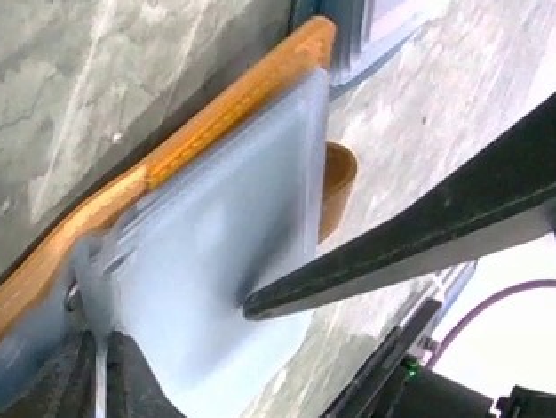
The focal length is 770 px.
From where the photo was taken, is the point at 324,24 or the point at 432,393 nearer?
the point at 324,24

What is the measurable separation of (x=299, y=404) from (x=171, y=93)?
0.752ft

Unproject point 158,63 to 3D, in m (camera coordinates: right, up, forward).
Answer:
(-0.022, 0.026, 0.140)

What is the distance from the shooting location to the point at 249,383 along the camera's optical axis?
0.699ft

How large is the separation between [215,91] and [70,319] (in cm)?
5.8

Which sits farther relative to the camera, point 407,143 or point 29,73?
point 407,143

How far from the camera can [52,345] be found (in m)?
0.134

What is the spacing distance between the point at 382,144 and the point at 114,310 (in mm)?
179

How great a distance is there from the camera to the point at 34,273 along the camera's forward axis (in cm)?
12.3

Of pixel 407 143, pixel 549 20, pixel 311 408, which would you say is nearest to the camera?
pixel 407 143

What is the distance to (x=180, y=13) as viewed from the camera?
141 mm

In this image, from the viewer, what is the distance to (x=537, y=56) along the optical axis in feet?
1.944

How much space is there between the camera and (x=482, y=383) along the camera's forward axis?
80.5cm

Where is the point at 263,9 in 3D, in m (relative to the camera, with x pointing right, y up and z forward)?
(-0.004, 0.043, 0.171)

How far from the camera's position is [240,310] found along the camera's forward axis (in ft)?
0.624

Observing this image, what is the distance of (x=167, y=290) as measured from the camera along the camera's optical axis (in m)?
0.161

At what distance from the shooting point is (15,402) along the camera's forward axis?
0.319 feet

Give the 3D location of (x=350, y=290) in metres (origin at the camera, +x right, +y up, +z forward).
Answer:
(0.014, -0.017, 0.165)

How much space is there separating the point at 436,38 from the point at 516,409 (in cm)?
26.5

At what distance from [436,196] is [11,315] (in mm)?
82

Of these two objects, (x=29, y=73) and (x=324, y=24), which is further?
(x=324, y=24)

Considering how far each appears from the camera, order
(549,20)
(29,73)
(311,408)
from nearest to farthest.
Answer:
(29,73)
(311,408)
(549,20)

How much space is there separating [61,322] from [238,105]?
5.8cm
